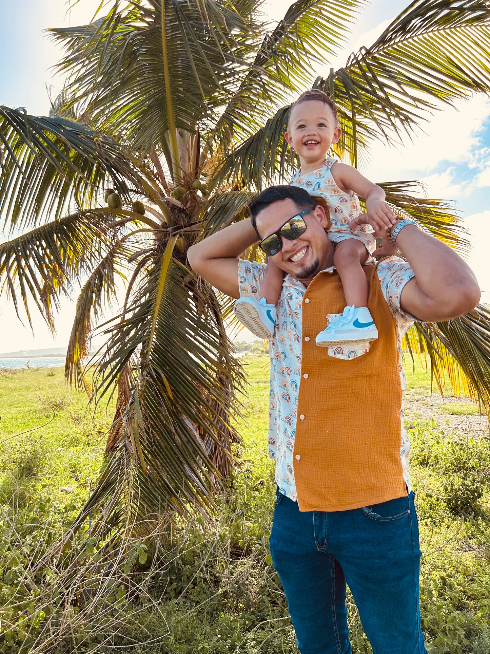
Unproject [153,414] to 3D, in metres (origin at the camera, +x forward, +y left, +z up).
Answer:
(2.82, 0.58, -0.55)

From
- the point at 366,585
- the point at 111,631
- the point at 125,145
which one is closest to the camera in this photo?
the point at 366,585

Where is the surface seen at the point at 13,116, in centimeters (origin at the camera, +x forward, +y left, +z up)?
(315, 163, 149)

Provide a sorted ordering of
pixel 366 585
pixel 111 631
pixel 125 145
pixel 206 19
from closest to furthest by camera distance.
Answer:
pixel 366 585, pixel 111 631, pixel 206 19, pixel 125 145

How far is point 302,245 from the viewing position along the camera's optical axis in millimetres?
1504

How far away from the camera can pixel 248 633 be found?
2.79m

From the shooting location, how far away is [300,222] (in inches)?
58.1

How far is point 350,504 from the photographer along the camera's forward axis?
1280 millimetres

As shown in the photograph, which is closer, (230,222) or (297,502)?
(297,502)

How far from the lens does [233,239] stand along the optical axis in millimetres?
1757

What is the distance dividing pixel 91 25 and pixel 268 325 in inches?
204

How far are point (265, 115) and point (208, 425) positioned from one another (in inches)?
116

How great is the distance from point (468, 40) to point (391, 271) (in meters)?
2.93

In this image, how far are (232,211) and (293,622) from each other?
2.33 meters

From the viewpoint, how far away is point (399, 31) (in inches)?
124

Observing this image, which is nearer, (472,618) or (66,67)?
(472,618)

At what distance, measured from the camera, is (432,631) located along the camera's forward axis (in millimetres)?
2779

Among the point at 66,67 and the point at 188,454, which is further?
the point at 66,67

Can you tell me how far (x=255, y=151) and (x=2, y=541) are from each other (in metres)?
3.56

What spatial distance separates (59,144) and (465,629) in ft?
15.1

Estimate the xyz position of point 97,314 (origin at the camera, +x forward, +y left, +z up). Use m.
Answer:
(5.15, 1.70, 0.15)

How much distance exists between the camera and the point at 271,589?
3195mm

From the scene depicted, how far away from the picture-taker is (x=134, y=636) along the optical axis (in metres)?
2.75
